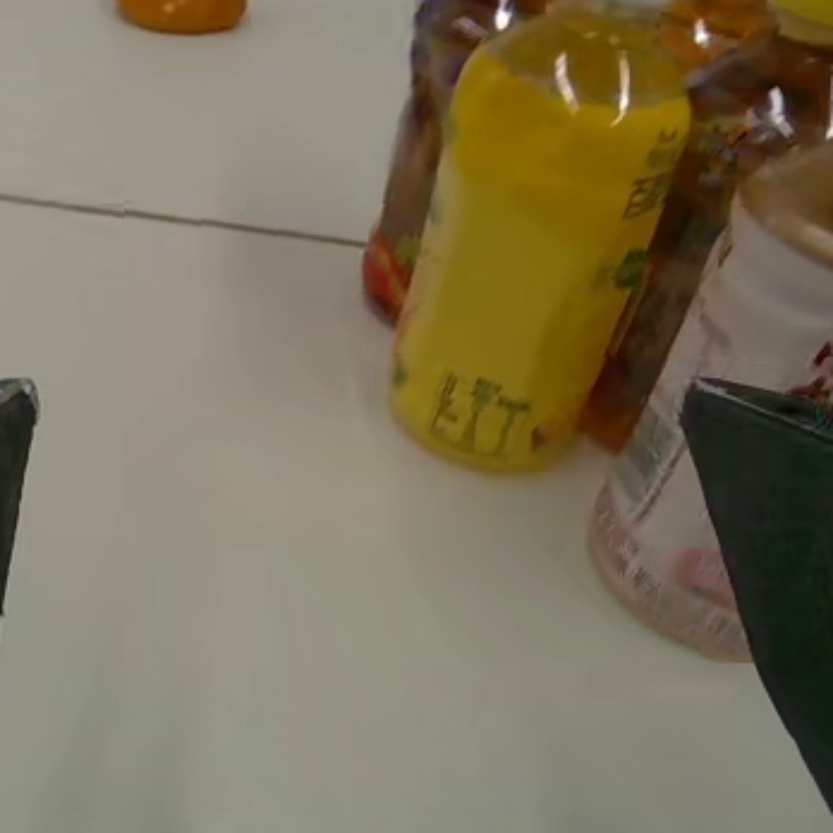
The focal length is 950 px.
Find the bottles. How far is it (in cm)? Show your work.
Position in the image: (539, 247)
Edges: (441, 154), (655, 223)
Apparent span = √((655 − 441)² + (223 − 154)²) = 225 px
True span ≈ 5.8 cm
Distance = focal length × true span ÷ apparent span = 950 × 5.8 ÷ 225 = 24.5 cm
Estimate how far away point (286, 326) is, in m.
0.337
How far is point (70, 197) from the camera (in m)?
0.390
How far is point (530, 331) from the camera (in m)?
0.260
